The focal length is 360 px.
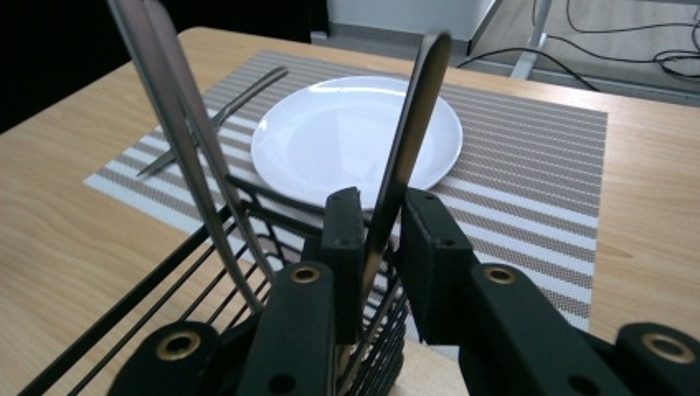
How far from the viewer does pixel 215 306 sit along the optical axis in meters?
0.254

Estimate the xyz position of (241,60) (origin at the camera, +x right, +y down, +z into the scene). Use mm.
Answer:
(-153, -200, 514)

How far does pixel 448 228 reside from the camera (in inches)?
3.13

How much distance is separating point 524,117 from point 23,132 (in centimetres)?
57.8

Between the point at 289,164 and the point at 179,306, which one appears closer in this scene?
the point at 179,306

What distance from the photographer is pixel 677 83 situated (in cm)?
143.6

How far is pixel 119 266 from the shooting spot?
0.932ft

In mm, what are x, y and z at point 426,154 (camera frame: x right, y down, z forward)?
(73, -42, 335)

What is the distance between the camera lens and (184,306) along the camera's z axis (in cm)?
25.8

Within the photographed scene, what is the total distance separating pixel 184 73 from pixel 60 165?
1.135 feet

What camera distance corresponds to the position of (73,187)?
1.165 feet

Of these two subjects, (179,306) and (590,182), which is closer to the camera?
(179,306)

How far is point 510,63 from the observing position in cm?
163.8

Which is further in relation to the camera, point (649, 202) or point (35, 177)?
point (35, 177)

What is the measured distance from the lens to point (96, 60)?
95.8 centimetres

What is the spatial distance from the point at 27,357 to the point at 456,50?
6.142ft

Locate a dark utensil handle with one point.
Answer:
(408, 141)

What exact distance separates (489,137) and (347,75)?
0.202 meters
